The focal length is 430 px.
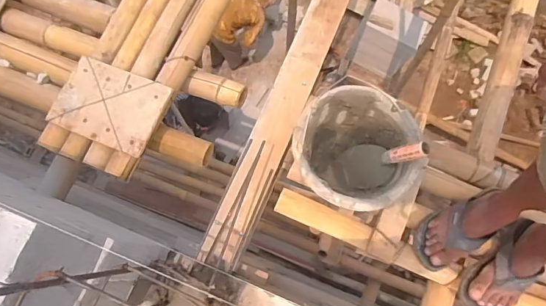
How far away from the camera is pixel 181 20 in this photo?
3.437 feet

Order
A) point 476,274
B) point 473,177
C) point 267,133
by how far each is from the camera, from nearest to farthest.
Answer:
point 476,274 < point 473,177 < point 267,133

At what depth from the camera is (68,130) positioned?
93.7cm

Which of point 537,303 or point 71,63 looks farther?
point 71,63

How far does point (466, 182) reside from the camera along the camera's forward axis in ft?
3.320

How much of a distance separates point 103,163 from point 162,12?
38.2cm

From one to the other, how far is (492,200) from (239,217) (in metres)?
0.578

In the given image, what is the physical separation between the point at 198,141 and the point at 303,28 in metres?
0.474

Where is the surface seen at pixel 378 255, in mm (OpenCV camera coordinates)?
(234, 227, 949)

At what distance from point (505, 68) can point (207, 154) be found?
79.5 cm

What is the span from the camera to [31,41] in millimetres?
1100

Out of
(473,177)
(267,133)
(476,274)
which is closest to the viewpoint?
(476,274)

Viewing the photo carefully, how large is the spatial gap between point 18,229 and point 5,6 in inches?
34.64

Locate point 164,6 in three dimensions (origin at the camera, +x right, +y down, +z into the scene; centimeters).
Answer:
(-26.1, -35.1, 102.9)

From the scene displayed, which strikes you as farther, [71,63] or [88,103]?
[71,63]

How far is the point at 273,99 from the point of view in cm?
115.3

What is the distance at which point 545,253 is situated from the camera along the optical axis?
0.859 m

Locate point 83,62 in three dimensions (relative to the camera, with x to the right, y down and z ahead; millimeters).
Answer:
(-437, -208, 987)

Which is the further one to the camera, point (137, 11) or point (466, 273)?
point (137, 11)

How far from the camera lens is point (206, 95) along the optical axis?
3.440ft

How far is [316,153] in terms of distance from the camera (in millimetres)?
999

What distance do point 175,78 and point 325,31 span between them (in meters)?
0.457

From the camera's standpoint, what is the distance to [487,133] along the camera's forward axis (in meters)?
1.087
